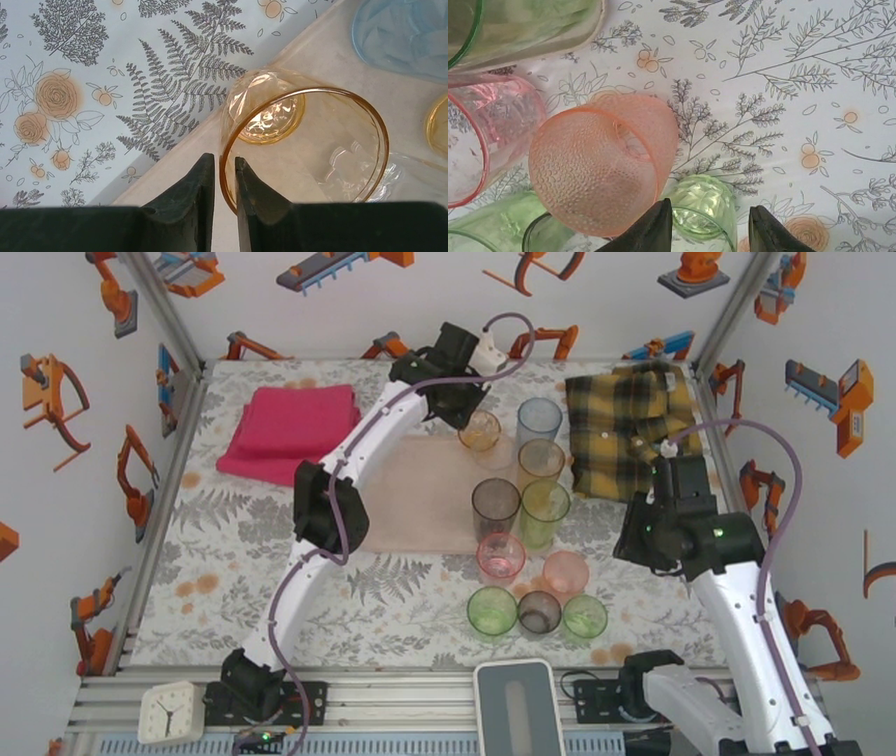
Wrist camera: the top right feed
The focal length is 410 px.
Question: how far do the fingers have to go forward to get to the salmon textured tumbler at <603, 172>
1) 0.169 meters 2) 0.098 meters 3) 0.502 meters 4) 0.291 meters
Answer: 2) 0.098 meters

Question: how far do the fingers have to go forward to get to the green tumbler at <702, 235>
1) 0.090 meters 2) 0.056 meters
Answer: 1) 0.090 meters

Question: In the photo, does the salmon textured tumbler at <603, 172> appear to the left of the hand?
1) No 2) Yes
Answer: 2) Yes

